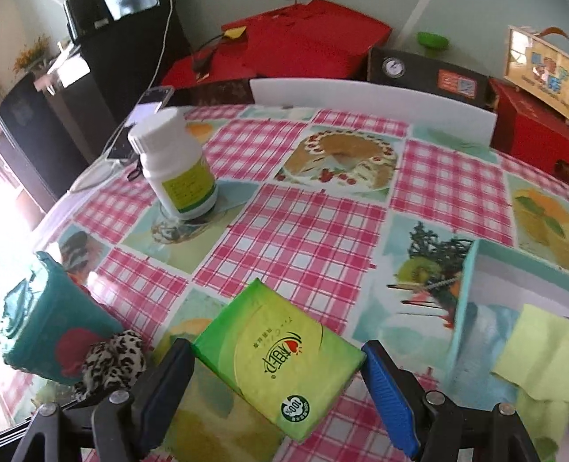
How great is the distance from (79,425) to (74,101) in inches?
39.63

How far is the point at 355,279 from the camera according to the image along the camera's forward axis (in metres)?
0.186

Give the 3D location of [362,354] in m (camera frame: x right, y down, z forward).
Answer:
(0.032, 0.049, 0.098)

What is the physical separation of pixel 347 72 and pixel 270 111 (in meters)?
0.137

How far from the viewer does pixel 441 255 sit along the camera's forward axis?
187 mm

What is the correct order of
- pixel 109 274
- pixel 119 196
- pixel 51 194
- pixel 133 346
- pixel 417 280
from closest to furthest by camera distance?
pixel 133 346 → pixel 417 280 → pixel 109 274 → pixel 119 196 → pixel 51 194

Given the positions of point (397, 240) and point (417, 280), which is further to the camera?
point (397, 240)

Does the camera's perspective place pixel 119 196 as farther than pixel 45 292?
Yes

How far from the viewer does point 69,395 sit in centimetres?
14.9

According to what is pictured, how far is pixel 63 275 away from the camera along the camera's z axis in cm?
13.3

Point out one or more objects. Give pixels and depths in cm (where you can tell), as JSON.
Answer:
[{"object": "white bottle", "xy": [177, 169], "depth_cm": 21.7}, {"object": "checked tablecloth", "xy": [313, 232], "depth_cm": 22.3}, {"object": "green tissue pack", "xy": [278, 355], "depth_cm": 10.0}, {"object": "open teal-rimmed box", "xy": [467, 293], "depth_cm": 13.1}, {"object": "leopard cloth", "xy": [114, 360], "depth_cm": 14.0}, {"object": "yellow-green cloth", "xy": [543, 355]}]

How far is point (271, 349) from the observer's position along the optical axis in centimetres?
10.2

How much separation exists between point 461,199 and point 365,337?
0.554ft

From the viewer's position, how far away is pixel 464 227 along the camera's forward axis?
20.0 centimetres

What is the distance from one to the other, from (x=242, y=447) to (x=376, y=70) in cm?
45.2

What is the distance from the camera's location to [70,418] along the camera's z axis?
0.163 feet

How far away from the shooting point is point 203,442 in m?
0.124

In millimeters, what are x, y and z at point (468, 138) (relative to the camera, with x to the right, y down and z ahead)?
(269, -146, 317)
